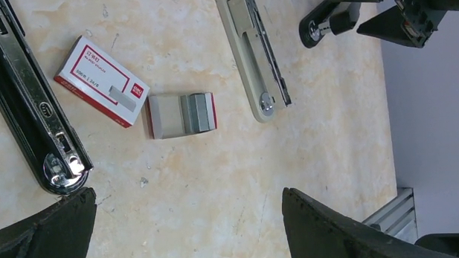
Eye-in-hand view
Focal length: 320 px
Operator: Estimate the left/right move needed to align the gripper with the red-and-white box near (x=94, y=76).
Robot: 7.1 centimeters left
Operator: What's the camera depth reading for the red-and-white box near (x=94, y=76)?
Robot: 24.2 centimeters
